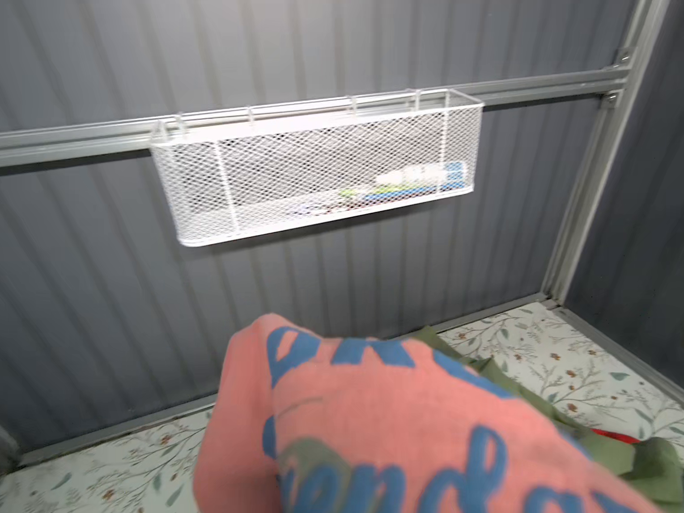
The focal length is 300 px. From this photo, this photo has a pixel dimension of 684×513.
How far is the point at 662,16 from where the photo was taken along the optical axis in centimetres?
50.4

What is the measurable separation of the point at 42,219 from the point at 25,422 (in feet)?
1.215

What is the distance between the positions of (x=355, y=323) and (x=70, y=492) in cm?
53.4

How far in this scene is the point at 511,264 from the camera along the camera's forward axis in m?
0.718

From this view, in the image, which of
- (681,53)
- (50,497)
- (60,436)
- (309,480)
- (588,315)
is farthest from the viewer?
(588,315)

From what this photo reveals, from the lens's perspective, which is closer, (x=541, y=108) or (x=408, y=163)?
(x=408, y=163)

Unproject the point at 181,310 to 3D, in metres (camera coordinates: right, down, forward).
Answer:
(-0.275, 0.087, 0.510)

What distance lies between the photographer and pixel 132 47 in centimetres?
34.4

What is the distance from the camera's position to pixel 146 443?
51.4cm

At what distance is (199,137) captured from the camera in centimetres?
38.4

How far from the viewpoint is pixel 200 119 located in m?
0.379

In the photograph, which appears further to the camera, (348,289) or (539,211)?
(539,211)

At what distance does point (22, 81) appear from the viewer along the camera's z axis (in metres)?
0.326

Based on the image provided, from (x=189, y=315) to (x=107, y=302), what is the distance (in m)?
0.119

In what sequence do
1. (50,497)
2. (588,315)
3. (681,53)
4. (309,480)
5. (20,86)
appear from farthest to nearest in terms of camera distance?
(588,315) > (681,53) > (50,497) > (20,86) > (309,480)

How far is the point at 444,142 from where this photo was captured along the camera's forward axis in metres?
0.384

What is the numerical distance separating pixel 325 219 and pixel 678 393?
72.3cm

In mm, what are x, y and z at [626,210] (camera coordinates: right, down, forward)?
(569, -86, 610)

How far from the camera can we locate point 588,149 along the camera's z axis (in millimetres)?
629

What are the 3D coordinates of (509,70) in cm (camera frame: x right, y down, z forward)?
(27.5, -28.7, 50.2)

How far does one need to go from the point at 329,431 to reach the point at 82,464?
66.9cm

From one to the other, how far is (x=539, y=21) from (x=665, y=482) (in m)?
0.589

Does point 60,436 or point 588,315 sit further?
point 588,315
